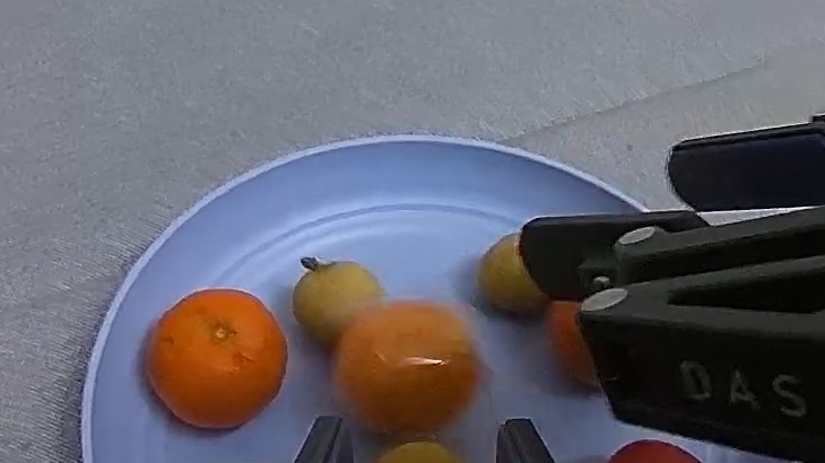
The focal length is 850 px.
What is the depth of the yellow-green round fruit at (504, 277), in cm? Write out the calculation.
Real size ≈ 2.4 cm
Edges: (490, 247), (522, 315)
Size in the image = sqrt((522 - 490)^2 + (315 - 247)^2) = 75 px
Distance = focal length * real size / size in the image = 850 * 2.4 / 75 = 27.2 cm
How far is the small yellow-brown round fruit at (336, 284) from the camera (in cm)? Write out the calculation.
Real size ≈ 2.5 cm
Edges: (298, 323), (357, 264)
Size in the image = sqrt((357 - 298)^2 + (323 - 264)^2) = 83 px
Distance = focal length * real size / size in the image = 850 * 2.5 / 83 = 25.6 cm
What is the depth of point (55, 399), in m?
0.227
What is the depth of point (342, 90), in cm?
32.6
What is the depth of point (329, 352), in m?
0.247
